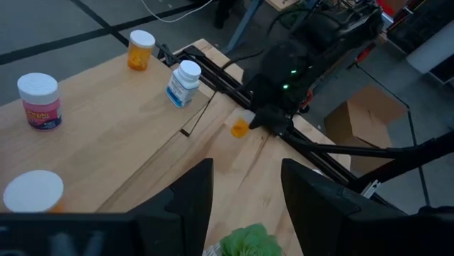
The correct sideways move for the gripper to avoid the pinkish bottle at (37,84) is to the right.
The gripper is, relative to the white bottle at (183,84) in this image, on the right.
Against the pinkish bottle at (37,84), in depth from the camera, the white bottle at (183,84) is farther.
